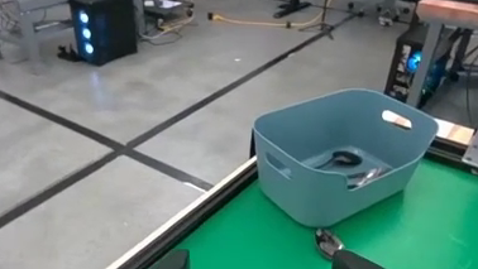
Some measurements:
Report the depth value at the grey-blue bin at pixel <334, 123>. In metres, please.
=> 0.740 m
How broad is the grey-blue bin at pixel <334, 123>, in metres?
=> 0.292 m
